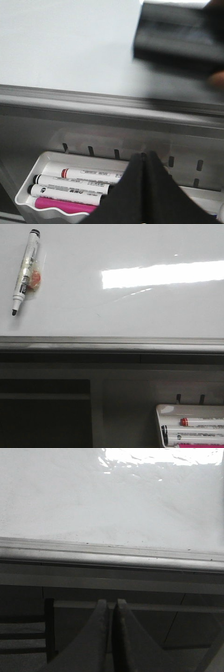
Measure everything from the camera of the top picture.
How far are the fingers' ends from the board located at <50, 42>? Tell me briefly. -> 19.4 cm away.
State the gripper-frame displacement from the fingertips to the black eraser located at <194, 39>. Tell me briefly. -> The fingertips need to go 3.4 cm right, 5.9 cm up and 6.3 cm forward.
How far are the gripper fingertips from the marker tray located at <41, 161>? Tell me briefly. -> About 27.9 cm straight-line.
